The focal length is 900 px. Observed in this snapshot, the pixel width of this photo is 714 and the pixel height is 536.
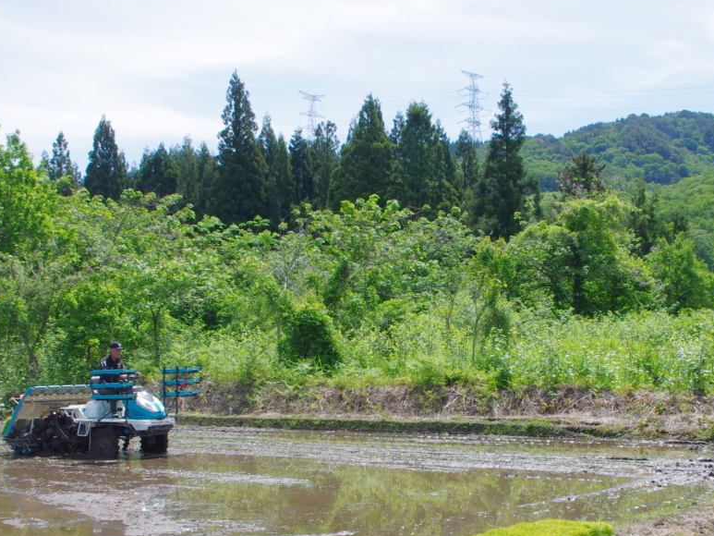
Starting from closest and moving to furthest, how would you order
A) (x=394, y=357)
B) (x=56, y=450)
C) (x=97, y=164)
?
(x=56, y=450) < (x=394, y=357) < (x=97, y=164)

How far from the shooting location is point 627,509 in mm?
10581

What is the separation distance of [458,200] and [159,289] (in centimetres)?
2625

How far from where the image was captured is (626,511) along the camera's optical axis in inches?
412

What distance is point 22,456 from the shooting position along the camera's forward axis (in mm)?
17999

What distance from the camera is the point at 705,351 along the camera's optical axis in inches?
777

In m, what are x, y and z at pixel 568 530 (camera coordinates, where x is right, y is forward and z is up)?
(1.90, 7.86, -2.36)

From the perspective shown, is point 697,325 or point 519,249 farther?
point 519,249

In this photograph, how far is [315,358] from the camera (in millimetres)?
27246

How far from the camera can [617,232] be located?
1516 inches

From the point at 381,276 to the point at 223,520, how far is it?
77.2 feet

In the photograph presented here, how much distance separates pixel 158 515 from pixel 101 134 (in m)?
64.0

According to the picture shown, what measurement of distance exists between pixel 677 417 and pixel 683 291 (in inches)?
1421

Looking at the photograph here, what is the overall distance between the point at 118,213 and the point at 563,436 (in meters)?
29.2

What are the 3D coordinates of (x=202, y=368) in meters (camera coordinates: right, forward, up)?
(-4.83, 28.49, -3.18)

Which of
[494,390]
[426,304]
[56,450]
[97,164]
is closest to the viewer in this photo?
[56,450]

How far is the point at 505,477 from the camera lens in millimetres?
13429

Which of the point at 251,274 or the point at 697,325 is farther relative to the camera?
the point at 251,274

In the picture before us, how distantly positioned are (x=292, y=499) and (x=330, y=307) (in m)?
19.3

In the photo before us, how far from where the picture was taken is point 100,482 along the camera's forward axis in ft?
46.9

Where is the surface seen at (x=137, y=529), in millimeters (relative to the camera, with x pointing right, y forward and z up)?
(-2632, 10741, -3133)

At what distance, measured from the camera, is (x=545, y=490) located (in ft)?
39.8

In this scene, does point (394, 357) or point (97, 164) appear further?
point (97, 164)
